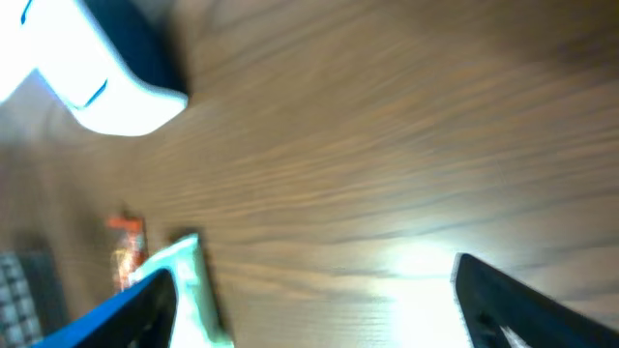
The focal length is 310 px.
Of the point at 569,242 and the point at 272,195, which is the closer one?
the point at 569,242

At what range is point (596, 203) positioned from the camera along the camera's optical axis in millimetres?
152

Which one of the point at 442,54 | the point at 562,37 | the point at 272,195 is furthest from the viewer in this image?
the point at 272,195

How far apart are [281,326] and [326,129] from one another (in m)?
0.185

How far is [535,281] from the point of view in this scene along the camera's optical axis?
0.172 metres

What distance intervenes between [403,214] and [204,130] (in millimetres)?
191

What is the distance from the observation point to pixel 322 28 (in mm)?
211

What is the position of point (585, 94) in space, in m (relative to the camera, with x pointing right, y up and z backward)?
(0.132, 0.037, -0.147)

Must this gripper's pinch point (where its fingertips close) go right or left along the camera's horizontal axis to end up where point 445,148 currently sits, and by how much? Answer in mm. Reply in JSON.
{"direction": "right", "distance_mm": 82}

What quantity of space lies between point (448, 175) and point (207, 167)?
0.692ft

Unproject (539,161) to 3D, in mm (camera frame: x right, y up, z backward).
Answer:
(121, 6, -161)

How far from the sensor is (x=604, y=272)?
156 millimetres

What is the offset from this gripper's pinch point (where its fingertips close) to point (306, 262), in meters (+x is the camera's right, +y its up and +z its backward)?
(0.000, -0.038, -0.161)

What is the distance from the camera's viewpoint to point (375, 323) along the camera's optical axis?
0.231m

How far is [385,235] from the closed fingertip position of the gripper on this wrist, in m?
0.131

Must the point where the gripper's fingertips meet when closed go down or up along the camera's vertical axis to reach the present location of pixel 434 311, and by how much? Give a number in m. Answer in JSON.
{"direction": "down", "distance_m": 0.057}

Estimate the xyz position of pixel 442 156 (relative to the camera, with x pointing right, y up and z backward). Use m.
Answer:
(0.081, 0.010, -0.186)

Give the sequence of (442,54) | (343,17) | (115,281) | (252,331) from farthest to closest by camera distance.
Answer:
(115,281), (252,331), (343,17), (442,54)

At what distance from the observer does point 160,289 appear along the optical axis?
0.080 m

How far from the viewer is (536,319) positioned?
0.197 feet

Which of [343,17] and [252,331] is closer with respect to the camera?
[343,17]

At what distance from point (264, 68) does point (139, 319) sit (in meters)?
0.206

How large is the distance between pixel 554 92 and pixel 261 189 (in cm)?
20.4

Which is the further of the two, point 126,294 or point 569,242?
point 569,242

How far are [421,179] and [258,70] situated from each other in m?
0.147

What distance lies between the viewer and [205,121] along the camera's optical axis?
0.288 meters

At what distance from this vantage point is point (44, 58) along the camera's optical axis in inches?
10.27
